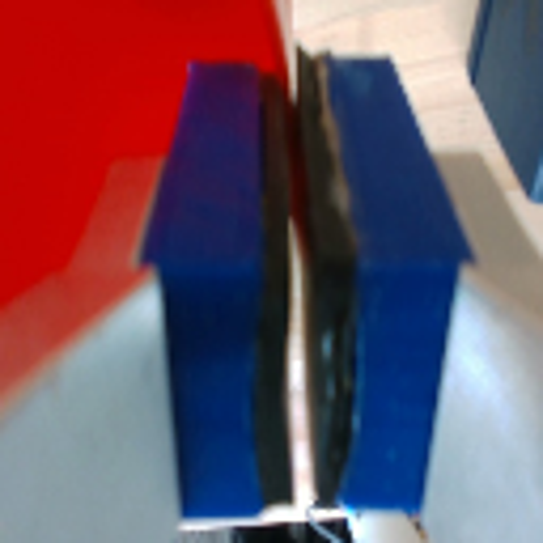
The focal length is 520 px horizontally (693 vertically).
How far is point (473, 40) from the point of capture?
1.486ft

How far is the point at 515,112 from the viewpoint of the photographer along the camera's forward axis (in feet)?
1.210

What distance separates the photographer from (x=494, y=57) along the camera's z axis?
1.343 ft

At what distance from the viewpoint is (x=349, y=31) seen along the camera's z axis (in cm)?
45.7

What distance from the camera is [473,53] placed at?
1.475 feet

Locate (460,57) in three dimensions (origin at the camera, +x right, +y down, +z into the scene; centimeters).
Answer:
(16.6, -14.0, 46.5)

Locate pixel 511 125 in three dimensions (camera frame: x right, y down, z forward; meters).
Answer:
(0.170, -0.077, 0.376)

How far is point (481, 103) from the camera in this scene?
0.431m

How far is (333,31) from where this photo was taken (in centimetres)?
45.7

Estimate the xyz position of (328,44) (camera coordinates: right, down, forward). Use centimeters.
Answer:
(5.0, -14.8, 46.1)

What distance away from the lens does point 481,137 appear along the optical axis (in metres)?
0.498

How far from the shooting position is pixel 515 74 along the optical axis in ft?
1.217
